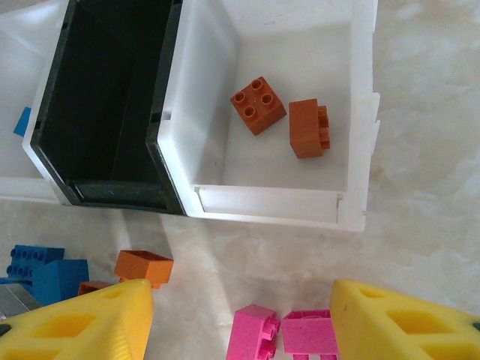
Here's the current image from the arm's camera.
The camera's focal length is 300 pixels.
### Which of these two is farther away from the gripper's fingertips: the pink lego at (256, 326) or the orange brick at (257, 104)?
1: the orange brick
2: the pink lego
1

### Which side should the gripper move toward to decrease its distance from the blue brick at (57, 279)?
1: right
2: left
2

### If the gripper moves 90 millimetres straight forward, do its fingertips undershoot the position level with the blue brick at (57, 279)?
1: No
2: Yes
2

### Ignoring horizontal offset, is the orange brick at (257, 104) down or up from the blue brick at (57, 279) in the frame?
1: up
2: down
1

